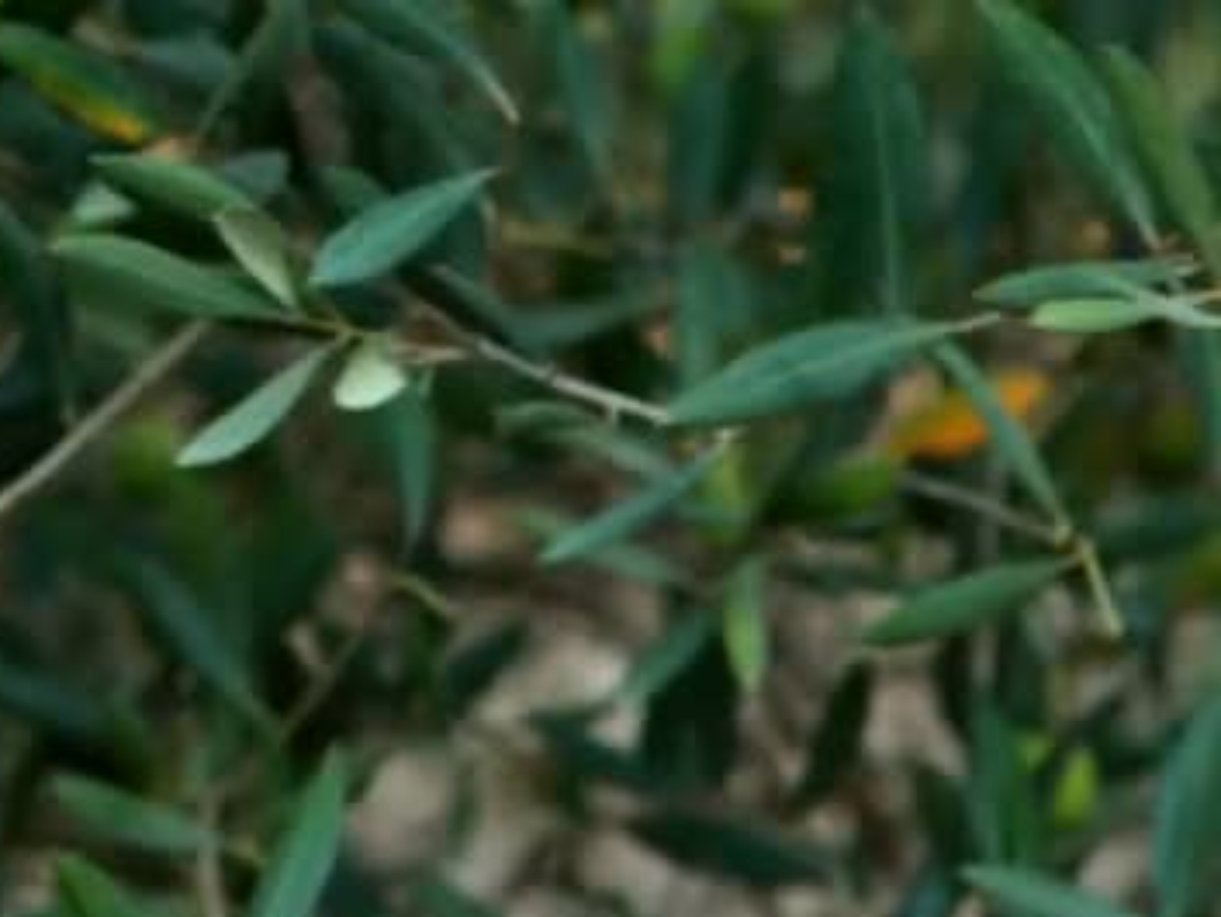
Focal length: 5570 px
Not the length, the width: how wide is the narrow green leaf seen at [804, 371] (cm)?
1.2
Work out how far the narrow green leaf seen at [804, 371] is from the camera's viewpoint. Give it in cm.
90.2
